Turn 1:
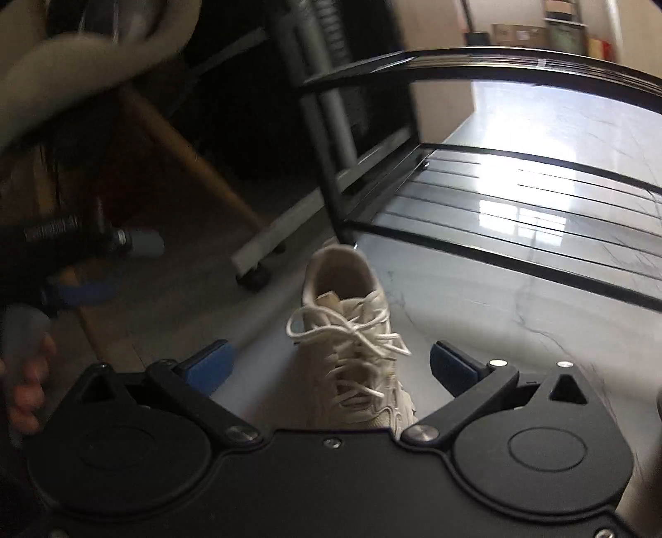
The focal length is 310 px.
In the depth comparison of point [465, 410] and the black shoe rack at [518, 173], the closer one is point [465, 410].
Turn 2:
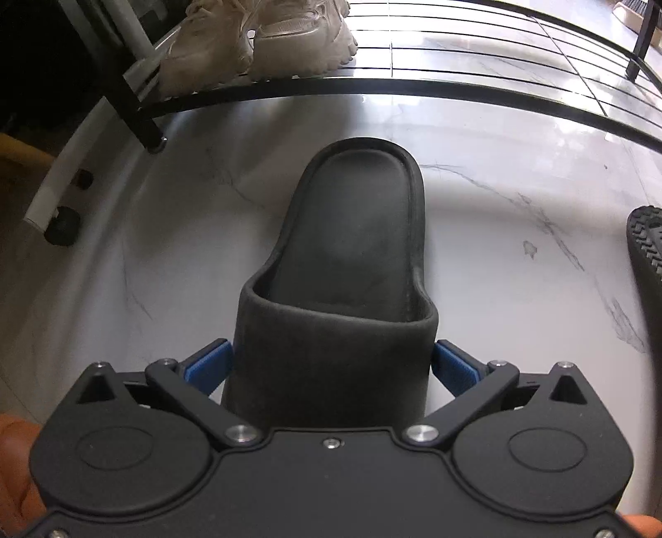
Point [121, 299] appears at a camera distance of 23 cm.
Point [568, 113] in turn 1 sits 71 cm from the camera.
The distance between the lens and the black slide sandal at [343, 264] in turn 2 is 16 cm.
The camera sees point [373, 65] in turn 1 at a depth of 41 cm.
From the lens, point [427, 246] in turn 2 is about 20 cm away.
